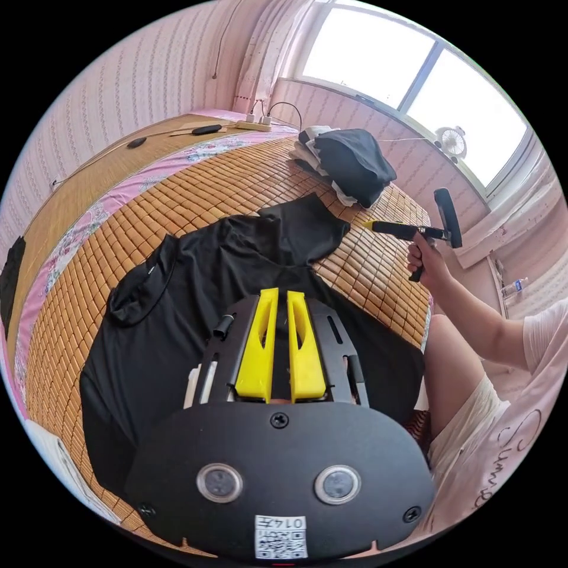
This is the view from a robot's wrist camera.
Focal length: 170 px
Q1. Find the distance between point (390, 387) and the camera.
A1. Close to 26.3 cm.

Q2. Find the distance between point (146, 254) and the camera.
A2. Close to 27.1 cm.

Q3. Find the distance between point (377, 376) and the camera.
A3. Close to 26.7 cm.

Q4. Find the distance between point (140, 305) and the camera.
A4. Close to 22.7 cm.

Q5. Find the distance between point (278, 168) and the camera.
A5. Close to 50.1 cm.

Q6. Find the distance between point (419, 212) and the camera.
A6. Close to 68.8 cm.

